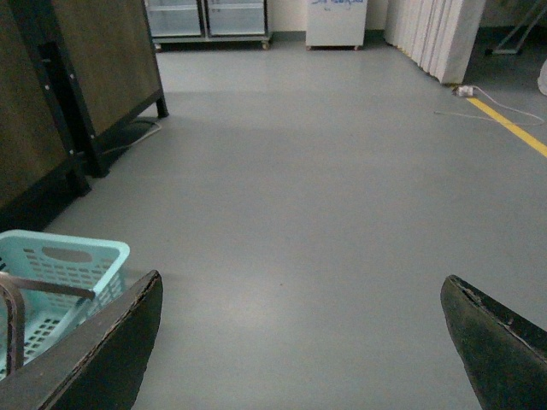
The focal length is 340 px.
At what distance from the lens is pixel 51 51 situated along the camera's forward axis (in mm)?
1002

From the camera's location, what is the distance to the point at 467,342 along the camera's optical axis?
8.7cm

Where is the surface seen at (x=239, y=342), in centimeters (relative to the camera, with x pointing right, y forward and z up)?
(-6.9, 68.7, -27.1)

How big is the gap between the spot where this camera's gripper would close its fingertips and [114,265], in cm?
59.1

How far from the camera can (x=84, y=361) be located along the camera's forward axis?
6.4cm

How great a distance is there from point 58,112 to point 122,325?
1.179 metres

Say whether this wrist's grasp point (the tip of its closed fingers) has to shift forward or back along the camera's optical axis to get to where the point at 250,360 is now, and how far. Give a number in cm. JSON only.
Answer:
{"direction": "forward", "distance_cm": 55.6}

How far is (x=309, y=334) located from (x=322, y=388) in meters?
0.111

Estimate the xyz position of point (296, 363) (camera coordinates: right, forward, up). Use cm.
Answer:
(4.2, 64.7, -29.5)

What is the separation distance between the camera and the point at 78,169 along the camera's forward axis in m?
1.133

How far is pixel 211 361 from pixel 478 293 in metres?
0.657

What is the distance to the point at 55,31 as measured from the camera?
1.002 meters

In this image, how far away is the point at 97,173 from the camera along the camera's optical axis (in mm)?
1248

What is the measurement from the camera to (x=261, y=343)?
0.684 metres

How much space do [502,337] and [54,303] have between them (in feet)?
2.865

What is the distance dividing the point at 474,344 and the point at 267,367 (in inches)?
24.50

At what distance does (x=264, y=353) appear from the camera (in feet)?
2.191

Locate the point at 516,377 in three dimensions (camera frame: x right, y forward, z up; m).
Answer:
(0.052, 0.073, -0.036)

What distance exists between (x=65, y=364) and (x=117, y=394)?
18 millimetres

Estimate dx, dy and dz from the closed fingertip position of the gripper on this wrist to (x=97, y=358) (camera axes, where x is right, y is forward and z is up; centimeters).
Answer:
(-4.3, -3.3, -0.7)

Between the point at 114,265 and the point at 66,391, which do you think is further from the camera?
the point at 114,265

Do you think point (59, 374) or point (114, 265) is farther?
point (114, 265)

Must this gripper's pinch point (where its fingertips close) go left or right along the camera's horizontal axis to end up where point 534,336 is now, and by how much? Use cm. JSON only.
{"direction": "right", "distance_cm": 4.8}

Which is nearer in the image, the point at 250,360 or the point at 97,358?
the point at 97,358

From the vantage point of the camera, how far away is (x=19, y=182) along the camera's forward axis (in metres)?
0.904
